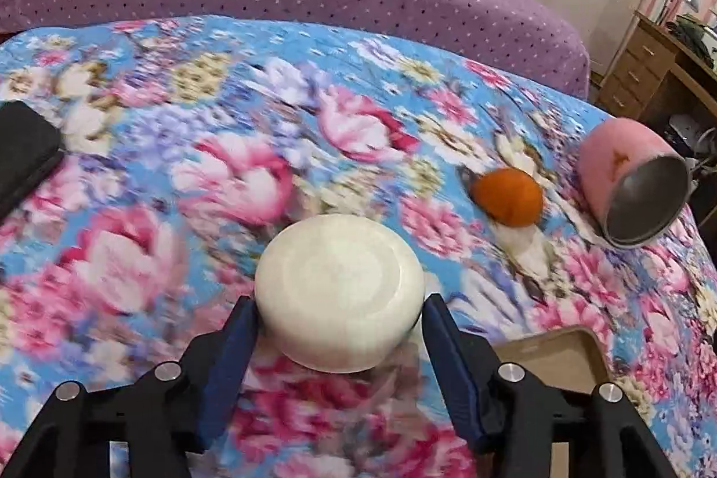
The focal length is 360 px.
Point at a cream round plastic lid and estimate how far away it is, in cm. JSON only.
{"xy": [339, 286], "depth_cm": 11.0}
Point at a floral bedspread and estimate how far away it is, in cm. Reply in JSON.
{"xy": [210, 132], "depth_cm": 17.2}
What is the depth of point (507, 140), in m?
0.221
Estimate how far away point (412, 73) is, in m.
0.235
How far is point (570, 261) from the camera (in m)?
0.169
